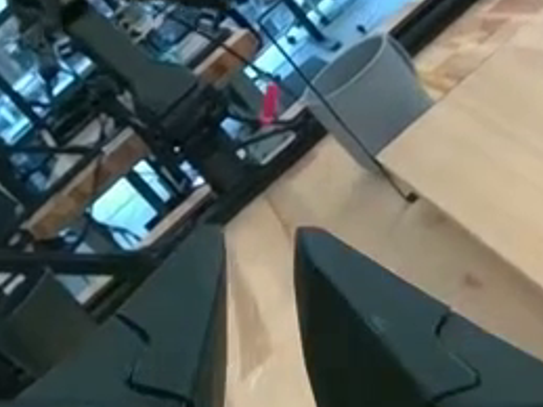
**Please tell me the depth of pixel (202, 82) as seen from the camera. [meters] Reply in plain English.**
Pixel (202, 82) lies at roughly 0.728 metres from the camera.

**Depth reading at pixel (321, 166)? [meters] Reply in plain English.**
The camera is separated from pixel (321, 166) by 0.707 metres.

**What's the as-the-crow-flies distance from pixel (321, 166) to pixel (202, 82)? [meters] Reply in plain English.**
The distance separating pixel (321, 166) and pixel (202, 82) is roughly 0.157 metres.

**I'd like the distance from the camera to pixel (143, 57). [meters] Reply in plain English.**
Pixel (143, 57) appears at a camera distance of 0.706 metres.

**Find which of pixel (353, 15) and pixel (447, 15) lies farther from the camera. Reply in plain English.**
Between pixel (353, 15) and pixel (447, 15), the greater distance from the camera belongs to pixel (353, 15).

